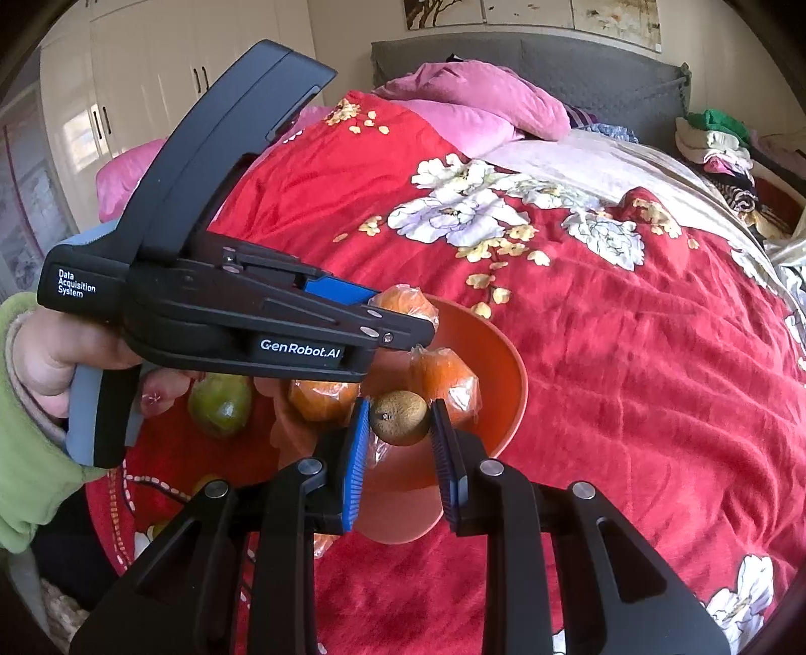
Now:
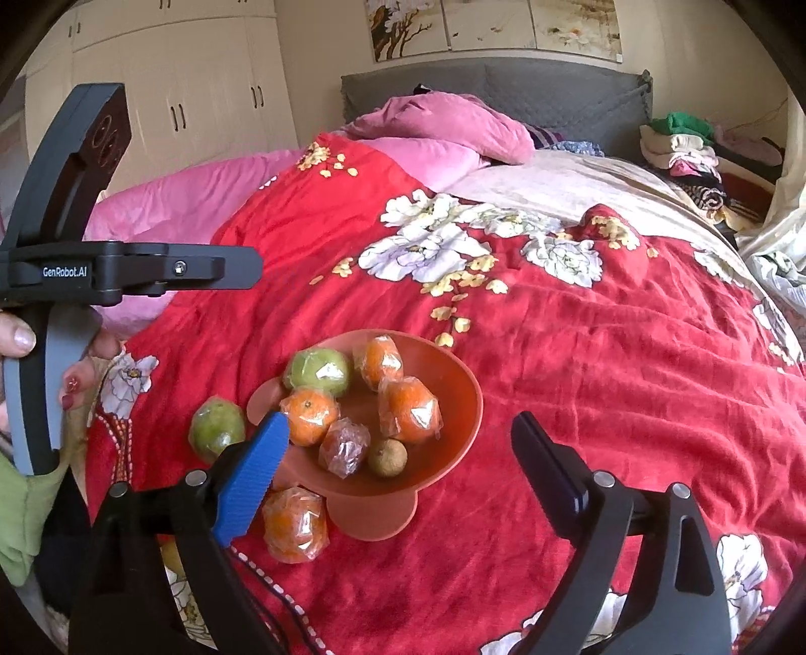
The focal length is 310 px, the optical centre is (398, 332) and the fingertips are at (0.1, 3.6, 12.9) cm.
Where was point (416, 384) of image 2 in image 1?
[453, 357]
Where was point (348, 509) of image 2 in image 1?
[365, 505]
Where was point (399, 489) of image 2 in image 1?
[425, 486]
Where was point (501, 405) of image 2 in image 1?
[543, 390]
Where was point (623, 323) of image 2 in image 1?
[668, 313]
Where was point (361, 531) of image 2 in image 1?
[379, 531]
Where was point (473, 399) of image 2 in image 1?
[516, 380]
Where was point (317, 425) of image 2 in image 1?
[333, 399]
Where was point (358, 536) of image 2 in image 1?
[375, 537]
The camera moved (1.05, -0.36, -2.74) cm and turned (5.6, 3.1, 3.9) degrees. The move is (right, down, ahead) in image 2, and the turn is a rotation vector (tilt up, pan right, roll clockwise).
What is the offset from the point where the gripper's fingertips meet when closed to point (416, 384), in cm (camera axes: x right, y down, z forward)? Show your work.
In image 1: (453, 357)
Lens distortion: small
With the camera's turn undone = (453, 357) rotated by (-5.6, -3.1, -3.9) degrees = (439, 384)
Parallax in x = 439 - 416 = 23 px
Pixels from centre = 439 - 398 = 41 px
Depth = (focal length * move right - pixels from centre * move ahead) / parallax = (310 * 1.05 - 41 * (-2.74)) / 23 = (325.5 - (-112.34)) / 23 = 437.84 / 23 = 19.0 cm
Right of the camera = (x - centre x) * depth / focal length = (416 - 398) * 19.0 / 310 = 1.1 cm
Down from the camera = (y - centre y) * depth / focal length = (384 - 332) * 19.0 / 310 = 3.2 cm
Offset = (right, down, depth) - fingertips = (1.1, 3.2, 19.0) - (0.1, 3.6, 12.9) = (1.0, -0.4, 6.1) cm
Between the fingers? no
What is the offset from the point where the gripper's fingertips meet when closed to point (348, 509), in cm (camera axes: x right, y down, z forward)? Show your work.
In image 1: (365, 505)
Lens distortion: too large to triangulate
Estimated depth ~ 13.8 cm
Right of the camera ~ -2.6 cm
Down from the camera ~ 9.0 cm
Offset = (right, down, depth) - fingertips = (-2.6, 9.0, 13.8) - (0.1, 3.6, 12.9) = (-2.7, 5.4, 0.9) cm
Between the fingers? no
